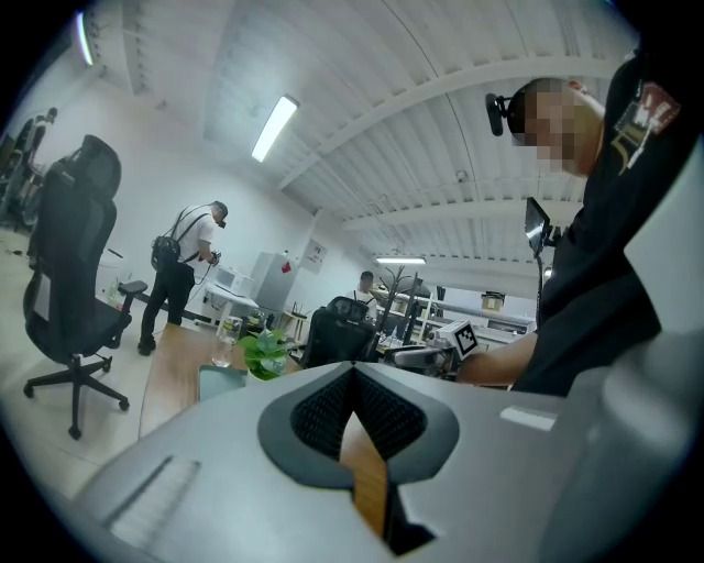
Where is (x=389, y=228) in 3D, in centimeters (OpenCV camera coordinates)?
(78.3, -106.4, 321.4)

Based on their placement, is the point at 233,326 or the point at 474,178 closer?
the point at 233,326

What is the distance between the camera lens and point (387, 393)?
8.0cm

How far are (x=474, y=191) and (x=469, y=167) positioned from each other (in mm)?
367

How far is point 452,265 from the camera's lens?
126.43 inches

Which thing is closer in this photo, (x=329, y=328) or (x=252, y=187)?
(x=329, y=328)

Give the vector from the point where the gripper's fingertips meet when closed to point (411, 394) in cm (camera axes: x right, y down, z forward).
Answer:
(2.5, 0.8, -3.3)

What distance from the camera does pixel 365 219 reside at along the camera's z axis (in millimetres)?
3145

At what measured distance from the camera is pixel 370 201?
265.3 cm

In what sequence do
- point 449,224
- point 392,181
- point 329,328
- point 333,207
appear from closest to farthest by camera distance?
point 329,328 < point 392,181 < point 449,224 < point 333,207

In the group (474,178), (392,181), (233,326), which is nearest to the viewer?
(233,326)

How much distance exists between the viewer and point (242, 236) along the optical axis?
2.434m

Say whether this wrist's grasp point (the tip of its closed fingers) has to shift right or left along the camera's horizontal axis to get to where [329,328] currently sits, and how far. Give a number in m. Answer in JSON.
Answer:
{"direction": "left", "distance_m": 0.157}

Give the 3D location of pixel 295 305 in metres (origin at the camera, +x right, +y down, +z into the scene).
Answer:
(-0.989, 0.435, 2.838)

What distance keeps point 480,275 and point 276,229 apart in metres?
4.157

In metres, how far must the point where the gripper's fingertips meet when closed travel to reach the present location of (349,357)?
1.204

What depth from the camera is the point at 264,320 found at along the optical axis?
2.022 m

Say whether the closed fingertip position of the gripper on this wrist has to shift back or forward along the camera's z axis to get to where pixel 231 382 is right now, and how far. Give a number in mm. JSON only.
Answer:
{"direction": "forward", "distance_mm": 287}

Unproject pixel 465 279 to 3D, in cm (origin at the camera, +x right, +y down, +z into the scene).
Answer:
(247.8, -1.8, 317.0)

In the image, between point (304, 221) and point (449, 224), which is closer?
point (449, 224)

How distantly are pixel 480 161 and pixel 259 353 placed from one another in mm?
2300

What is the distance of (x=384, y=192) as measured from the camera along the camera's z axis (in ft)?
7.628

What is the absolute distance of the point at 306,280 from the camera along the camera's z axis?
10.349 feet

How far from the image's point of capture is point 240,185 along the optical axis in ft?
7.409

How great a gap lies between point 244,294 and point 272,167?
2.251m

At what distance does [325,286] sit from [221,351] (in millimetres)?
3049

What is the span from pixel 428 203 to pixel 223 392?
9.094ft
